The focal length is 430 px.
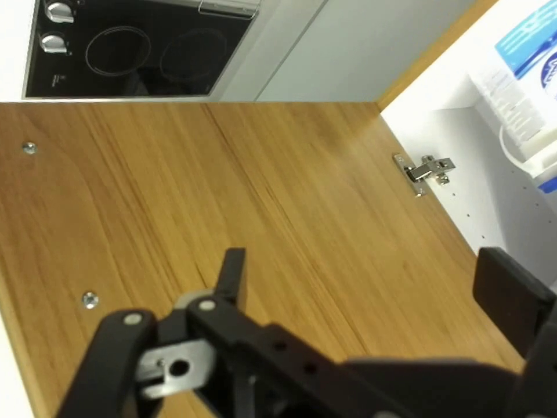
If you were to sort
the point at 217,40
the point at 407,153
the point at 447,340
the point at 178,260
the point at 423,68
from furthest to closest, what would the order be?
the point at 217,40, the point at 407,153, the point at 423,68, the point at 447,340, the point at 178,260

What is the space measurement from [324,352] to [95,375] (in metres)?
0.239

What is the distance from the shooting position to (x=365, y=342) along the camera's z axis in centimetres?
33.5

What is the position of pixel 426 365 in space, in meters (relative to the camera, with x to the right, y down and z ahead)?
(0.033, 0.035, 0.096)

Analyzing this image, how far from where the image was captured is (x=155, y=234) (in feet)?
0.904

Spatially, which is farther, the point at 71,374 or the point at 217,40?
the point at 217,40

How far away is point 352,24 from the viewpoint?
0.954 m

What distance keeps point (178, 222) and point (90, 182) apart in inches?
2.40

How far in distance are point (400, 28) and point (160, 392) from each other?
3.028 ft

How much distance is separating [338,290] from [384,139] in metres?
0.243

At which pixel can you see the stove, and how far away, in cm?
(134, 53), 99.2 cm

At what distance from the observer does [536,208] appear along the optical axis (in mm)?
702

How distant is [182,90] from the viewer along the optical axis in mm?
1208

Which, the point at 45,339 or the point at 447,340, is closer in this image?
the point at 45,339

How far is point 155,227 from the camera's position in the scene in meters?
0.277

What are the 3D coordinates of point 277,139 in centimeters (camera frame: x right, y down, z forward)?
(-0.1, -6.6, 39.9)

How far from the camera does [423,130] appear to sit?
59.6 cm

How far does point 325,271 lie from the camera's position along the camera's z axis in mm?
349
